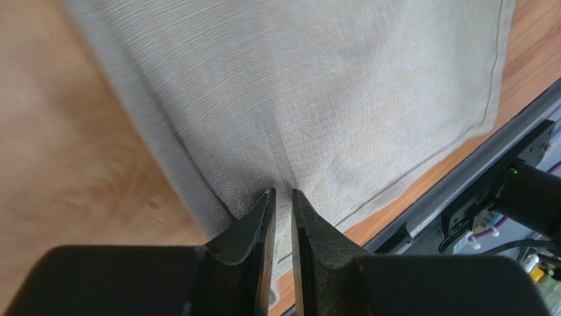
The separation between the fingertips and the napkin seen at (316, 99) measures 0.053 meters.
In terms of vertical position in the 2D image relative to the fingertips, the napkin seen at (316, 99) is further up.
